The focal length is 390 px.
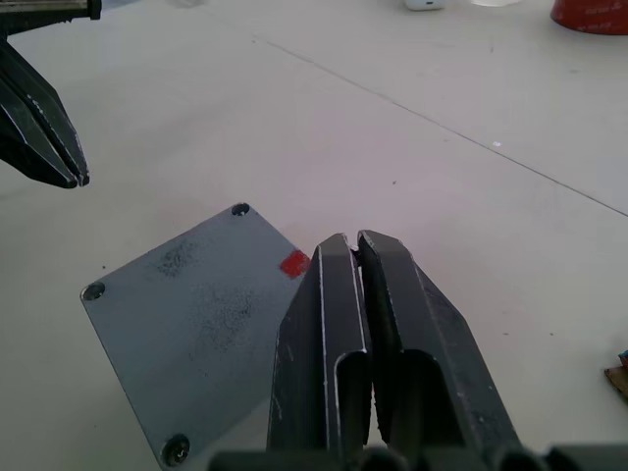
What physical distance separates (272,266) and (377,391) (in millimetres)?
82

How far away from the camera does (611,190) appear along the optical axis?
0.236 metres

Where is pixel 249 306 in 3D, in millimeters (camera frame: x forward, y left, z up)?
(132, 22, -25)

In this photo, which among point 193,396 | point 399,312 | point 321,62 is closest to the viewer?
point 399,312

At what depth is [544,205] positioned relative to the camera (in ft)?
0.762

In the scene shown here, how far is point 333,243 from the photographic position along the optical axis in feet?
0.306

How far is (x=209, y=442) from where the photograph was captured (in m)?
0.103

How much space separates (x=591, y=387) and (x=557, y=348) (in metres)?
0.018

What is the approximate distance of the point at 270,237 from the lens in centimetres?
15.3

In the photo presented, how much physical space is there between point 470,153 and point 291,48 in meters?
0.248

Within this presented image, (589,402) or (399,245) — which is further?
(589,402)

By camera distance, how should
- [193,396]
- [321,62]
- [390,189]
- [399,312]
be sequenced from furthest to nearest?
1. [321,62]
2. [390,189]
3. [193,396]
4. [399,312]

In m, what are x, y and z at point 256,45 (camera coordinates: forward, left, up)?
(0.436, 0.065, 0.214)

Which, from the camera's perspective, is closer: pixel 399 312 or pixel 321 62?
pixel 399 312

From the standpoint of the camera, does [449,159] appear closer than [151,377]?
No

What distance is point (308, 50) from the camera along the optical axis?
412 mm

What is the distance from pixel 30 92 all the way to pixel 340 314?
0.144 meters

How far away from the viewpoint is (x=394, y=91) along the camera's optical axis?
1.104ft

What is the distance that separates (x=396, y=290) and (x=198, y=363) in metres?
0.077

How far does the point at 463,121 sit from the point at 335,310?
10.87 inches

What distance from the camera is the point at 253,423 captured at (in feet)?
0.348

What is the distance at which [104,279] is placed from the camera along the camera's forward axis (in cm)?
14.2

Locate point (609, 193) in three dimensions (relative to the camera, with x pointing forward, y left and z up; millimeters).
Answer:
(234, -183, 24)
